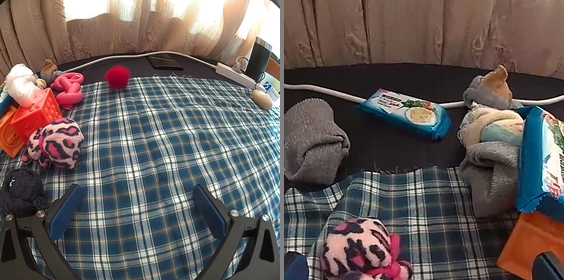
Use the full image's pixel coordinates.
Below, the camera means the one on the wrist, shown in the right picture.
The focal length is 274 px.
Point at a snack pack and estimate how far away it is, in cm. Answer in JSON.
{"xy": [405, 114], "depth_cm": 28.5}
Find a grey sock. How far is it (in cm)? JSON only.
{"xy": [312, 146], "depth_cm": 20.4}
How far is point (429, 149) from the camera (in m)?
0.273
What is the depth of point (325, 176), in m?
0.217
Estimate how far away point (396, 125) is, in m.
0.290
